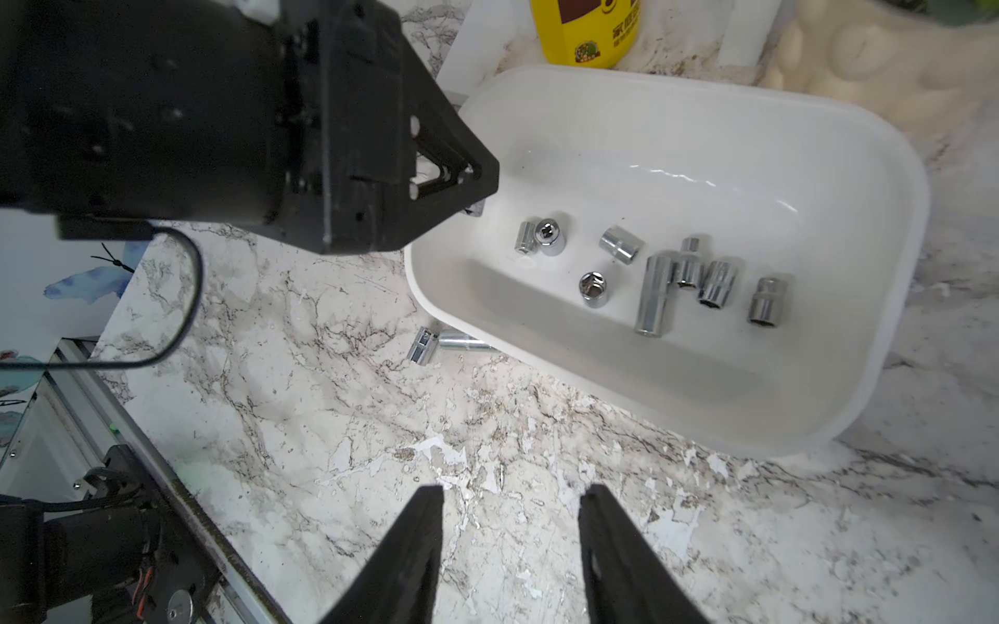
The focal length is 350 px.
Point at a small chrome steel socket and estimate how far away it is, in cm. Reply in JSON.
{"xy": [719, 280], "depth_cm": 21.2}
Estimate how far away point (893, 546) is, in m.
0.18
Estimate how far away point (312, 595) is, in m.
0.28
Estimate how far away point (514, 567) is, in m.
0.23
